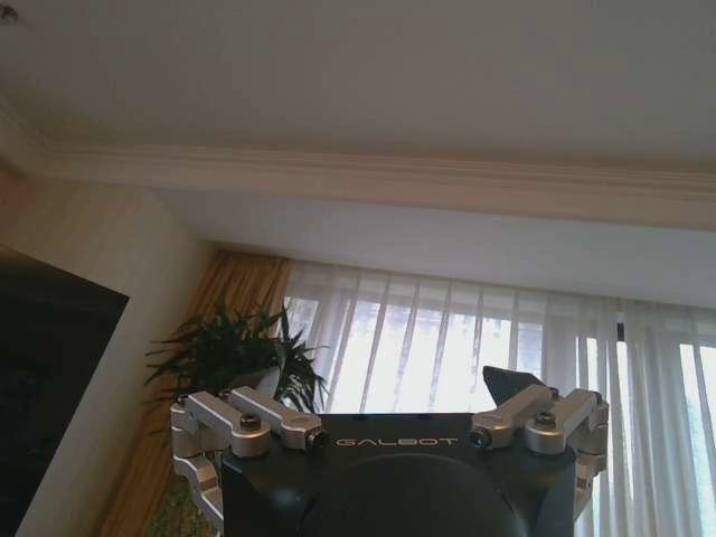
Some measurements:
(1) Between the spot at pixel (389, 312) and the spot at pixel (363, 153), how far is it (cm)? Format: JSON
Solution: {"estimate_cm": 101.4}
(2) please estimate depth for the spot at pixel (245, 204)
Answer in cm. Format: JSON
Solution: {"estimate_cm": 218.2}
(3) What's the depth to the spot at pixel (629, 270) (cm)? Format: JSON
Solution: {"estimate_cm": 201.0}
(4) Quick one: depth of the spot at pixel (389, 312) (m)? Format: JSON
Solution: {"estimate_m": 2.634}
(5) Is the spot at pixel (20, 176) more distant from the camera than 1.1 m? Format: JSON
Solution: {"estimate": true}
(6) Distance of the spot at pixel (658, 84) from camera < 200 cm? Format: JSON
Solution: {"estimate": true}
